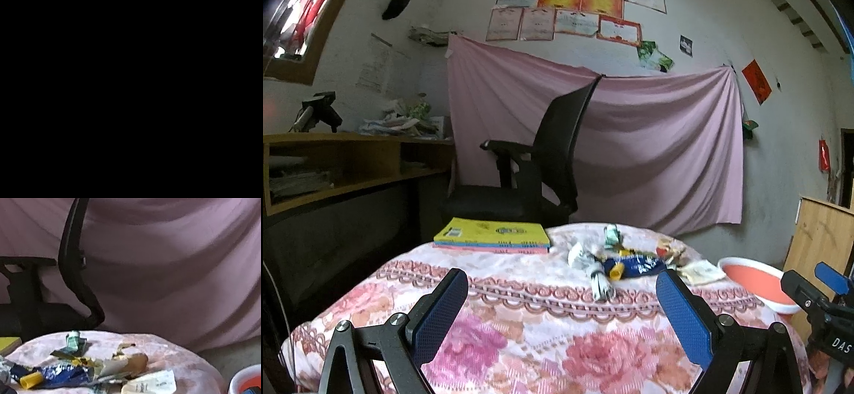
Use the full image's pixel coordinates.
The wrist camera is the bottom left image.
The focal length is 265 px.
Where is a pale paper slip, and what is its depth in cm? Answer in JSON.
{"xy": [150, 387], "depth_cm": 30.1}
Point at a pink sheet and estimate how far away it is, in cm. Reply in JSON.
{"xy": [154, 239], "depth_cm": 114.8}
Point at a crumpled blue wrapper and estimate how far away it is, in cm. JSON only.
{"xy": [64, 374], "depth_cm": 31.6}
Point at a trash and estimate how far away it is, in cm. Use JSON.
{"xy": [85, 372], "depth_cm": 31.1}
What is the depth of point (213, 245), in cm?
113.5
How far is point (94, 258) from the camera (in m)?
1.148
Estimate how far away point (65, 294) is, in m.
1.152
